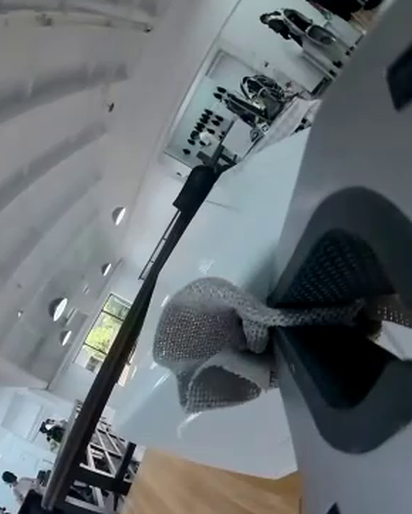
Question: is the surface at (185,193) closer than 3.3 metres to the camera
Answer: yes

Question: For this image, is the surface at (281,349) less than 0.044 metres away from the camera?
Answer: no

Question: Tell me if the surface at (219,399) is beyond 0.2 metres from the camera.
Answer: no

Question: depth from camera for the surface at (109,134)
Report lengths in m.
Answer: 5.145

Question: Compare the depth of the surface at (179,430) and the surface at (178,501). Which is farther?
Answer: surface at (178,501)

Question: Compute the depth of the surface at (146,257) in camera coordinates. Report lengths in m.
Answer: 7.012

